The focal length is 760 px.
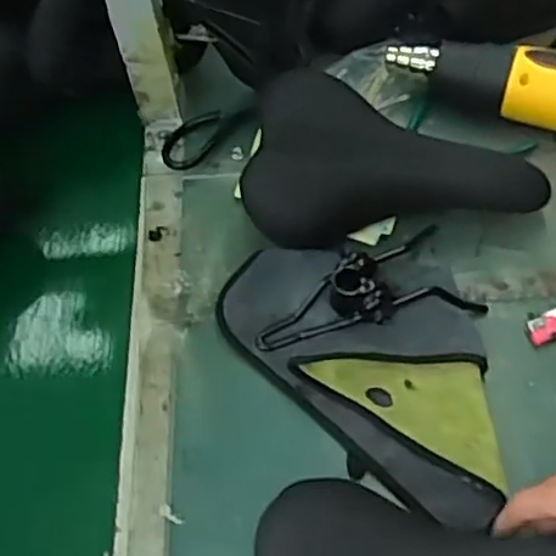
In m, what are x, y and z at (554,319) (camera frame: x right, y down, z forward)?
(0.225, 0.033, 0.622)

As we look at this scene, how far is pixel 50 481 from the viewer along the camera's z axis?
0.666 m

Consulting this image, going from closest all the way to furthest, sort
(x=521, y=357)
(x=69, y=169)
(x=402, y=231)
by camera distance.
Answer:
(x=521, y=357), (x=402, y=231), (x=69, y=169)

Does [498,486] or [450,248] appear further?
[450,248]

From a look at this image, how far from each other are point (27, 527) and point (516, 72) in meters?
0.577

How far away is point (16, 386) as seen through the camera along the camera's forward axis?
0.707m

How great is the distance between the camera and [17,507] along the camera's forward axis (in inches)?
25.07

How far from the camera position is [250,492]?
585 mm

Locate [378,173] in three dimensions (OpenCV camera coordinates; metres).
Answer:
(0.085, -0.089, 0.637)

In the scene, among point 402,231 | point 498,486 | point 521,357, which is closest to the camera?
point 498,486

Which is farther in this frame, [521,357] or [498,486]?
[521,357]

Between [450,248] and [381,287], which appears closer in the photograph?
[381,287]

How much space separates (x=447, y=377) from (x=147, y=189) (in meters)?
0.332

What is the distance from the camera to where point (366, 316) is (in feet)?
2.003

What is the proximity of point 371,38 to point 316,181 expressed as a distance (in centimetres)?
24.7

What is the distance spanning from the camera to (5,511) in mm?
630

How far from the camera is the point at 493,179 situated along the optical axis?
651 millimetres

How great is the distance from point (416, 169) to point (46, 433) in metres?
0.405

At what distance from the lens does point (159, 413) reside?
61.4cm

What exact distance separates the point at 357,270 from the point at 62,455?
31.3 centimetres

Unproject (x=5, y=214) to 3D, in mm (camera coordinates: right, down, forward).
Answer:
(-268, -63, 740)

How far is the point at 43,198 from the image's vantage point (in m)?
0.771

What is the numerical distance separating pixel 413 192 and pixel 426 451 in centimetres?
21.8
